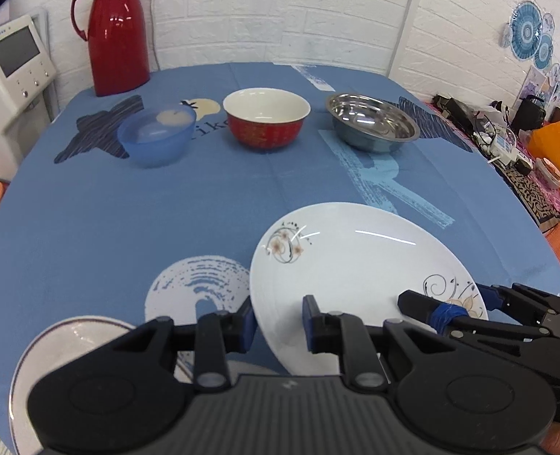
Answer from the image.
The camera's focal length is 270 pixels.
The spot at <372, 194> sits 0.304 m from the camera.
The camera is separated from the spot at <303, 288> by 0.181 m.
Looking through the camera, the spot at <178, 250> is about 0.229 m away.
